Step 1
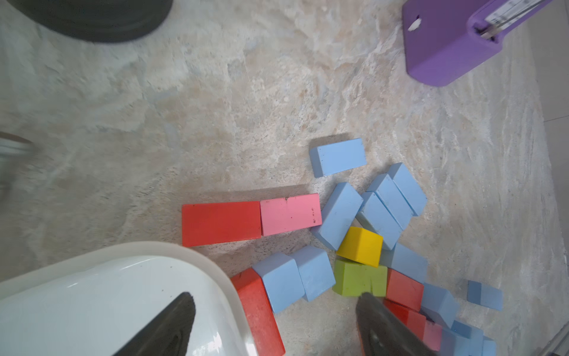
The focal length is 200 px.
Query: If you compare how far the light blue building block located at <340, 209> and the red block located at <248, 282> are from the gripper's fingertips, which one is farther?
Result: the light blue building block
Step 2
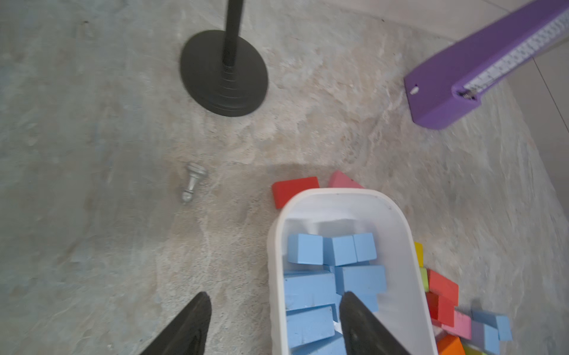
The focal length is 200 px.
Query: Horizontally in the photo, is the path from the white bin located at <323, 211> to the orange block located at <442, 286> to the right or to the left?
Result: right
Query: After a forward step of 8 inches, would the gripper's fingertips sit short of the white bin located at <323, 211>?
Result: no
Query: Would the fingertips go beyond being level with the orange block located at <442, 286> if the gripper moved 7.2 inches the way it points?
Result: yes
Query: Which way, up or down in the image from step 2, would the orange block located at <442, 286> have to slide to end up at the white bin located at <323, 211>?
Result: up
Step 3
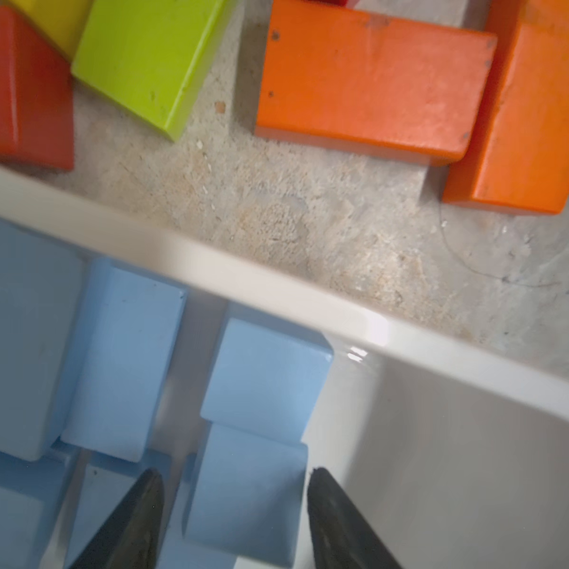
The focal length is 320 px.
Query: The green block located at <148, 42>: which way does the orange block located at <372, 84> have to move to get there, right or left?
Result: left
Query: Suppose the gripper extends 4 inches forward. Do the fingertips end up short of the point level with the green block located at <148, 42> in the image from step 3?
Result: no
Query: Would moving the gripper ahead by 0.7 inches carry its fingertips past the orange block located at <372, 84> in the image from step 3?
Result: no
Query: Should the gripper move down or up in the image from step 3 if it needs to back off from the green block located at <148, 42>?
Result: down
